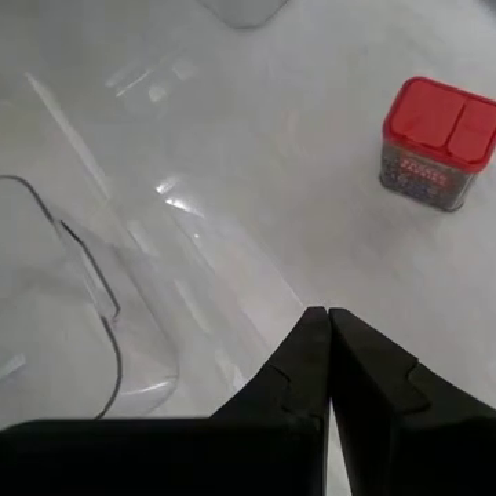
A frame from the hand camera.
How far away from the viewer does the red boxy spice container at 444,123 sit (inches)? 10.5 inches.
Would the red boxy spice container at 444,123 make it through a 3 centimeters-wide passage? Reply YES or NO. NO.
